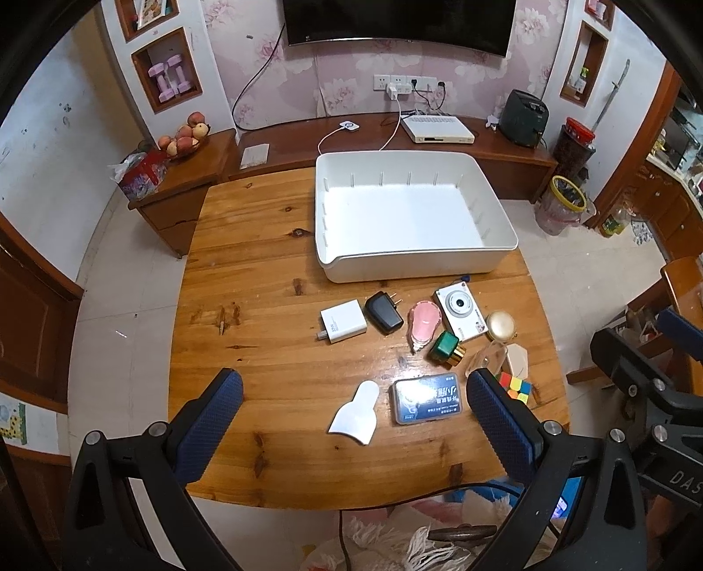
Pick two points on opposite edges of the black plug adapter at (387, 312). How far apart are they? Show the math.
Real span ≈ 5.8 cm
Edge pixels: (375, 294), (398, 328)
Apparent span = √((398 − 375)² + (328 − 294)²) = 41 px
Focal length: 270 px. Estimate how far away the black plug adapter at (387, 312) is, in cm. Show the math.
Distance from the camera = focal length × real span / apparent span = 270 × 5.8 / 41 = 38.2 cm
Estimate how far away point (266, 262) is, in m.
0.44
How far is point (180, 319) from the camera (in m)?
0.40
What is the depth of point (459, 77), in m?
0.98
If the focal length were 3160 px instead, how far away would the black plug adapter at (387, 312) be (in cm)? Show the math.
Distance from the camera = focal length × real span / apparent span = 3160 × 5.8 / 41 = 447.0 cm
